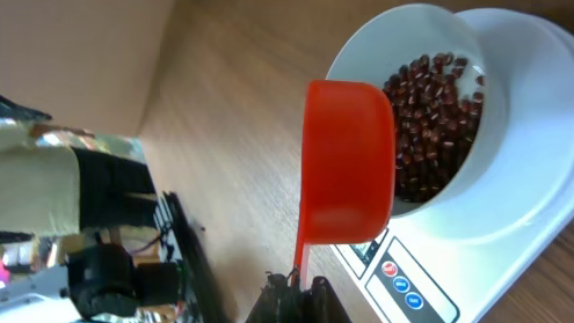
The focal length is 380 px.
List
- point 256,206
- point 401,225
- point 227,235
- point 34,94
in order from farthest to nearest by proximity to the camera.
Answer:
1. point 34,94
2. point 227,235
3. point 256,206
4. point 401,225

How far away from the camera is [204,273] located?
569 millimetres

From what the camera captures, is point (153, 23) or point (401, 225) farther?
point (153, 23)

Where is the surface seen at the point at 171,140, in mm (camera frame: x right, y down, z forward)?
(-234, -43, 775)

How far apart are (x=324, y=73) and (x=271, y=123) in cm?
10.4

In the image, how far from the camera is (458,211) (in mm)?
214

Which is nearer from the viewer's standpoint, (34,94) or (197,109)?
(197,109)

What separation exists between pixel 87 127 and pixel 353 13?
810mm

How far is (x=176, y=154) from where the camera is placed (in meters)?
0.74

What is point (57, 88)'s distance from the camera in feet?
2.87

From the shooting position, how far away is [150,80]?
961 millimetres

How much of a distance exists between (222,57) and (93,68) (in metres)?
0.44

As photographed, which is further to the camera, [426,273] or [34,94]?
[34,94]

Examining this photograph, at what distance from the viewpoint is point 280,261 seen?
1.374 feet

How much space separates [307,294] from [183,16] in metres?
0.83

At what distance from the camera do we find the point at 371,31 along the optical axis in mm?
229

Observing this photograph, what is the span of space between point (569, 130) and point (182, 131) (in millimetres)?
651

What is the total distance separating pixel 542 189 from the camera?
0.18 metres

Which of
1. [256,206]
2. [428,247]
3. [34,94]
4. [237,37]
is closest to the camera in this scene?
[428,247]

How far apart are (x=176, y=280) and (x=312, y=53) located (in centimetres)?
37.3

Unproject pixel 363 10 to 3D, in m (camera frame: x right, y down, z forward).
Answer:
(0.074, -0.145, 0.357)

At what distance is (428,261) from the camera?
0.24m

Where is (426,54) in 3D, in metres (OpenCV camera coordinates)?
(0.090, -0.069, 0.238)
